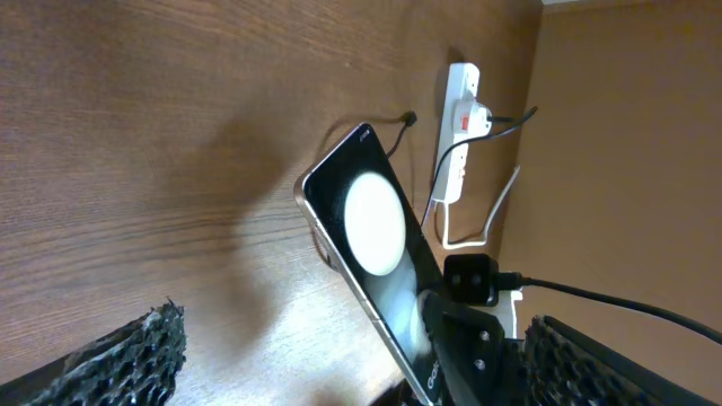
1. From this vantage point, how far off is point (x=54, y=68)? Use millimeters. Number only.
194
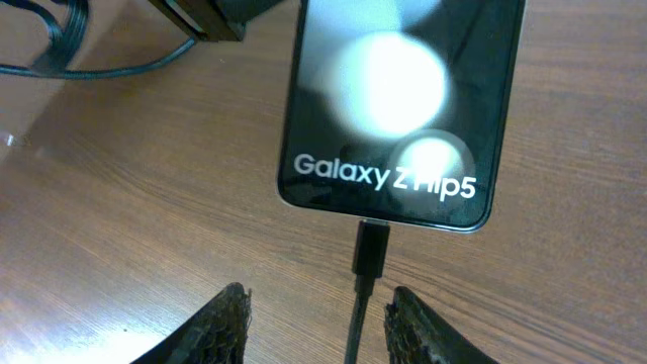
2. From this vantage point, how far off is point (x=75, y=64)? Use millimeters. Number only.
712
